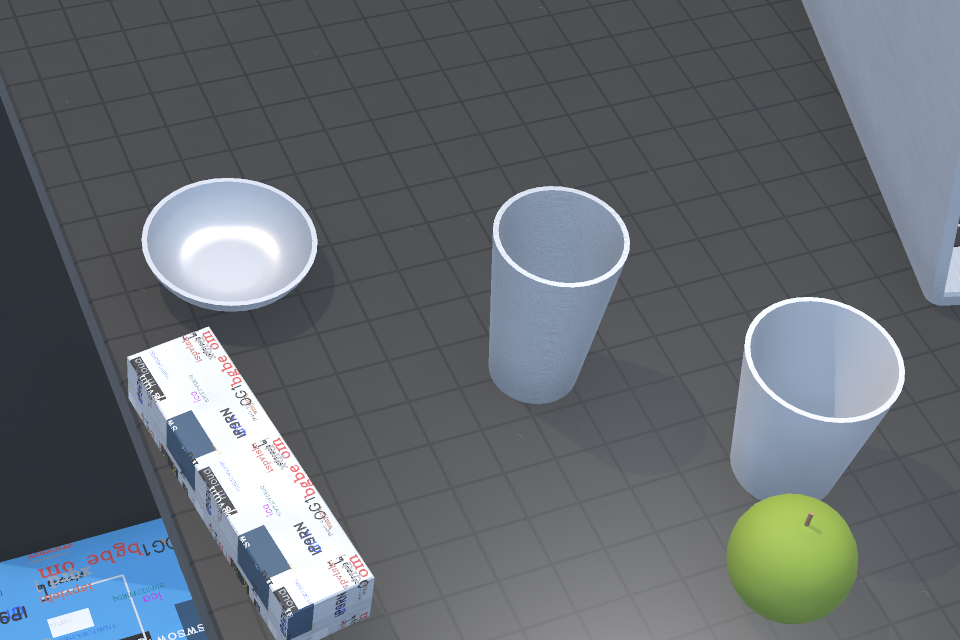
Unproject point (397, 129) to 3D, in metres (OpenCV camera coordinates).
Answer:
(-0.052, -0.121, 1.200)

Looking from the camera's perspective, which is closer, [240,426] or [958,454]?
[240,426]

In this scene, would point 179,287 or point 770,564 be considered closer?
point 770,564

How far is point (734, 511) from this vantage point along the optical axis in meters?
1.034

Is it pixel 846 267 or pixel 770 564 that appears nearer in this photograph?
pixel 770 564

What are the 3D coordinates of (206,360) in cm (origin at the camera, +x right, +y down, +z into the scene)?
(-14.6, 2.2, 101.2)

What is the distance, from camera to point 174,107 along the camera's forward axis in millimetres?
1190

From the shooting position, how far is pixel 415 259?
3.704 feet

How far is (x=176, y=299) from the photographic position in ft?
3.567

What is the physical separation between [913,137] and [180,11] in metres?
0.482

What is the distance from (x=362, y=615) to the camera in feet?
3.144

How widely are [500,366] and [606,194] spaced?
0.588 ft

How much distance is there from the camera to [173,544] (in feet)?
3.301

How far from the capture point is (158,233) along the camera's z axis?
1095 millimetres

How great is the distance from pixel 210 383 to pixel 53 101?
27.6 cm

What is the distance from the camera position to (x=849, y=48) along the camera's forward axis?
1230mm

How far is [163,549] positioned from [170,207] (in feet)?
3.309
